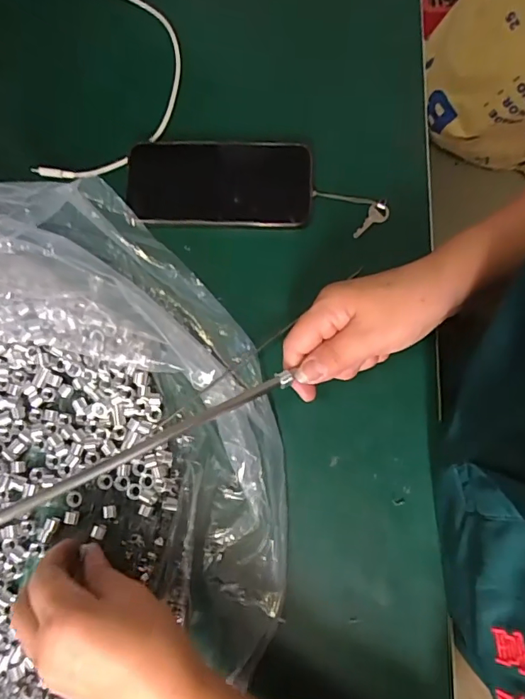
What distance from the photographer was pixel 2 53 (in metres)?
0.453

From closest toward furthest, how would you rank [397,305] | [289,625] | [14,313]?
[397,305]
[289,625]
[14,313]

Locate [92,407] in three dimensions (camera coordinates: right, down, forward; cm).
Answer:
(-13.7, 4.8, 38.0)

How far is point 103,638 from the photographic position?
0.272 meters

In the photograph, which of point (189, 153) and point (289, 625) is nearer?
point (289, 625)

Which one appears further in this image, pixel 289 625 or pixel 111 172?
pixel 111 172

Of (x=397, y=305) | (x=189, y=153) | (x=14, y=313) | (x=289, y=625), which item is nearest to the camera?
(x=397, y=305)

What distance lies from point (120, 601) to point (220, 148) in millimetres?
362

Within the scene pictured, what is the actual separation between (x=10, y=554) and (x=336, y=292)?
315 mm

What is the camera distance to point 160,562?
355mm

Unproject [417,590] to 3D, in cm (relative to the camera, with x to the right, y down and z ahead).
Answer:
(11.4, 18.2, 35.2)

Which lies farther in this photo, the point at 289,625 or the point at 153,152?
the point at 153,152

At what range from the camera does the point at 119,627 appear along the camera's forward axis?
10.96 inches

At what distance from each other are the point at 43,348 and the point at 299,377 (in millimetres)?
211

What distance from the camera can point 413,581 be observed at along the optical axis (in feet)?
1.161

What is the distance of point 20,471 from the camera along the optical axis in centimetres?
37.3

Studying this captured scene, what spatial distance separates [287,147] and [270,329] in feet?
0.519

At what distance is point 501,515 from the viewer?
22.3 centimetres

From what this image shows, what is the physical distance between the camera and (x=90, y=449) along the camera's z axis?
374mm

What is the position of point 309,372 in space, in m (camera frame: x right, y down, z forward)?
(0.032, 0.017, 0.334)

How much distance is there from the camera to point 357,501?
14.34 inches

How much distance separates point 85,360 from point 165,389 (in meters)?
0.068

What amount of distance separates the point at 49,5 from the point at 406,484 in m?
0.529
